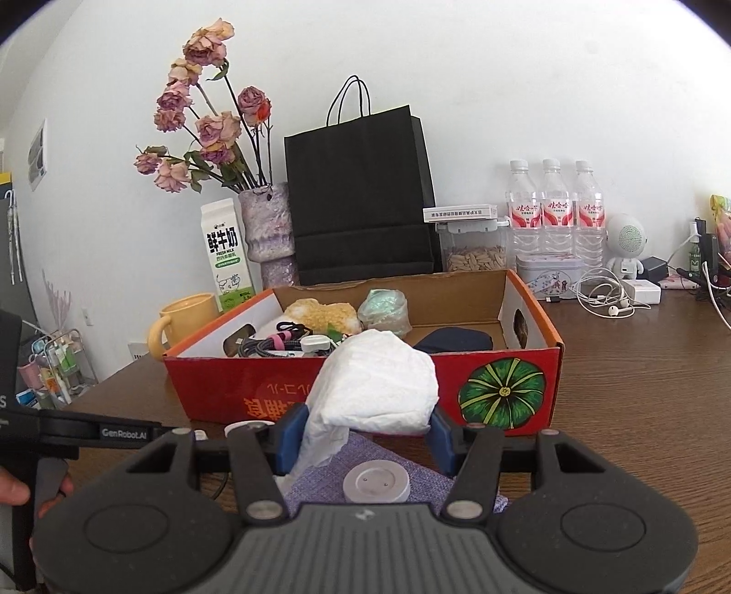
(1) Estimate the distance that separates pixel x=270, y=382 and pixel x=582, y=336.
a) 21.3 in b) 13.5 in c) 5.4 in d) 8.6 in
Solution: b
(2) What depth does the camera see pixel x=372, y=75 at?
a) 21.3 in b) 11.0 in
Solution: a
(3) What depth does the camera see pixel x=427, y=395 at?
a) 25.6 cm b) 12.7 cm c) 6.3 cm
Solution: b
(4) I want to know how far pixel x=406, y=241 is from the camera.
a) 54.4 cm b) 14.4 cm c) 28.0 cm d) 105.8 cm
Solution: a
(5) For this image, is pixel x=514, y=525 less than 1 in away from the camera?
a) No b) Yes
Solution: a
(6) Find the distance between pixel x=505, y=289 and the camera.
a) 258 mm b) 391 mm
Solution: b
